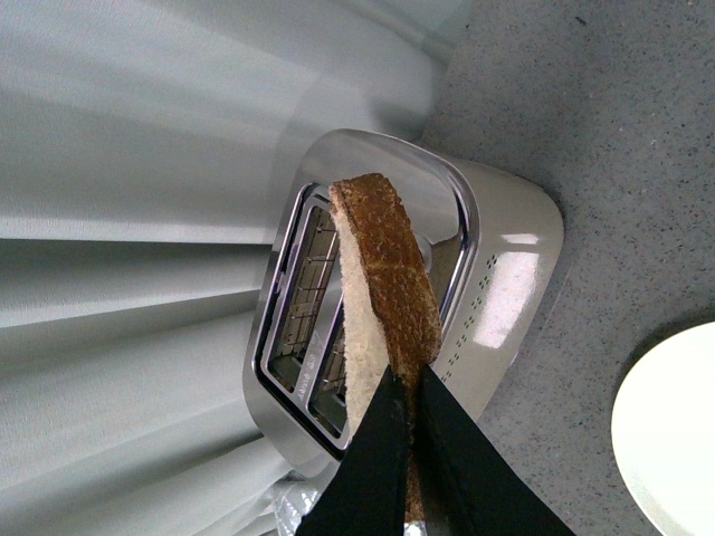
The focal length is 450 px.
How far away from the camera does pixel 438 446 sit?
2.87 inches

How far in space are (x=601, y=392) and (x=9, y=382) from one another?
44.9cm

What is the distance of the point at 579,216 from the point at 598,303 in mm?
73

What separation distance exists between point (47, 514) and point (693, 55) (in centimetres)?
63.9

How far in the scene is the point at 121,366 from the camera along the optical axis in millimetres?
358

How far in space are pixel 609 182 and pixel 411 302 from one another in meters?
0.32

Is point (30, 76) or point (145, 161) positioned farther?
point (145, 161)

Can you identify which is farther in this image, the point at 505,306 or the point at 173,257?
the point at 173,257

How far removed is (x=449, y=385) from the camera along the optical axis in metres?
0.30

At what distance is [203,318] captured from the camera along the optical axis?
1.384 feet

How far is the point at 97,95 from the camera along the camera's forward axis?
0.30 meters

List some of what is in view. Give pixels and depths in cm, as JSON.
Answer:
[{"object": "bread", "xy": [380, 268], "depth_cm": 9.8}]

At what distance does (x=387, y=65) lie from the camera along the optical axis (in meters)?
0.42

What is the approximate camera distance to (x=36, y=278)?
30.0 centimetres

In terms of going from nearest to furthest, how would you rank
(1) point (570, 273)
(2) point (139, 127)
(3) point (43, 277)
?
(3) point (43, 277)
(2) point (139, 127)
(1) point (570, 273)

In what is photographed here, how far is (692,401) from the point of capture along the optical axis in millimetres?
318

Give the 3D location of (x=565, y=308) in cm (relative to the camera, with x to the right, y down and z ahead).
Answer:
(17.7, 3.0, 37.7)

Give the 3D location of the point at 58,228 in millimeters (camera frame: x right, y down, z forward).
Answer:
(-198, -30, 291)
